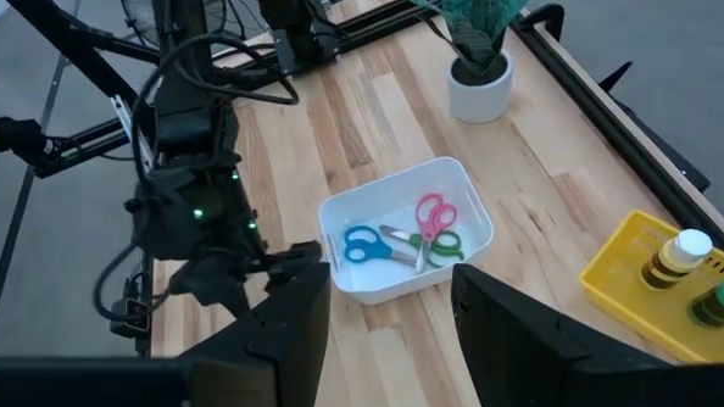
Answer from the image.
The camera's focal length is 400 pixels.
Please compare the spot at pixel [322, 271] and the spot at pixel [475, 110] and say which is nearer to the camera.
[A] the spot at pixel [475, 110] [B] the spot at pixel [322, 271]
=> [B]
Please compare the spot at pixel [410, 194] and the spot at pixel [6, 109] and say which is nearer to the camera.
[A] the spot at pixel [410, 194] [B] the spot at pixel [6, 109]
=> [A]
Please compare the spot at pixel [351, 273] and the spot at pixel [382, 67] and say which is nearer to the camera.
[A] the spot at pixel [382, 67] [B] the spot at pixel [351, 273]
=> [B]
